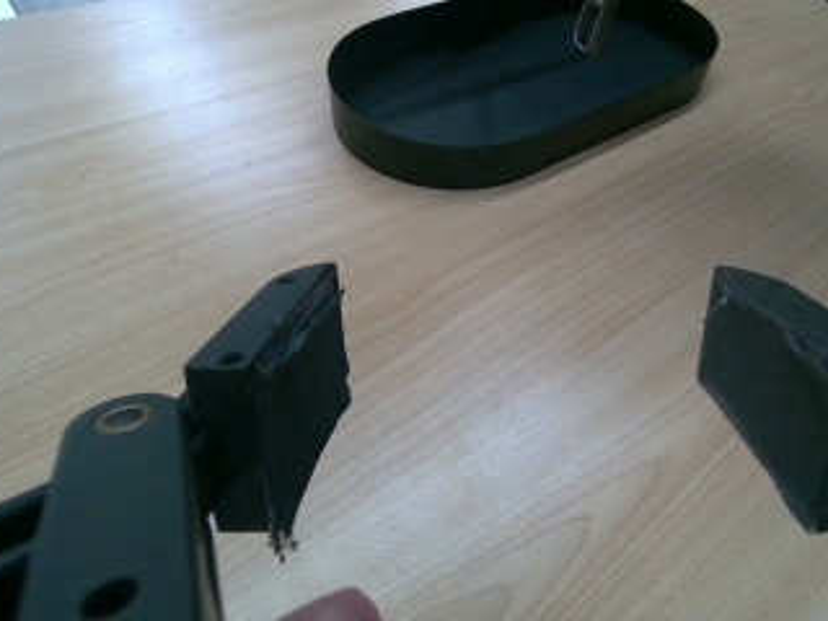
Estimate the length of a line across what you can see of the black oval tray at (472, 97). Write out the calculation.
Real size ≈ 24.6 cm
Opposite edges: (332, 94), (694, 94)
Size in the image = 694 − 332 = 362 px
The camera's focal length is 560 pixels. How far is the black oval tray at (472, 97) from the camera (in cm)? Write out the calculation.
Distance from the camera = focal length × real size ÷ size in the image = 560 × 24.6 ÷ 362 = 38.1 cm
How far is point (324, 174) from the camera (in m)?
0.32
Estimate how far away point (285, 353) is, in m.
0.08
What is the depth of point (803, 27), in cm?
50.3
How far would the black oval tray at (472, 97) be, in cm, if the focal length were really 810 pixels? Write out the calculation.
Distance from the camera = focal length × real size ÷ size in the image = 810 × 24.6 ÷ 362 = 55.0 cm
